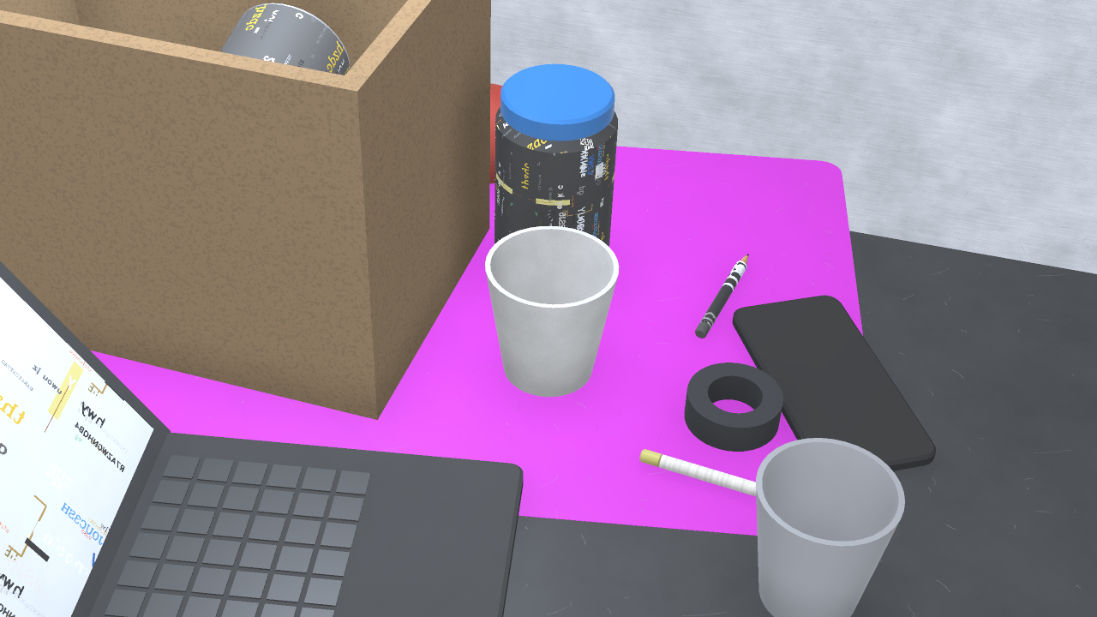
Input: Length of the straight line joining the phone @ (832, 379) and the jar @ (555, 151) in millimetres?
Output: 215 millimeters
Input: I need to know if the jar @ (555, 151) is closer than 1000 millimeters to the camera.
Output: yes
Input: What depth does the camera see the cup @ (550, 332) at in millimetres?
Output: 819 millimeters
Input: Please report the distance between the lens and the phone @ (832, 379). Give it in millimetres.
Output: 869 millimeters
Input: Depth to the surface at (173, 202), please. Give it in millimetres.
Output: 785 millimeters
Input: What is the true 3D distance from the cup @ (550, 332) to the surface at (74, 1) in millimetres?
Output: 411 millimeters
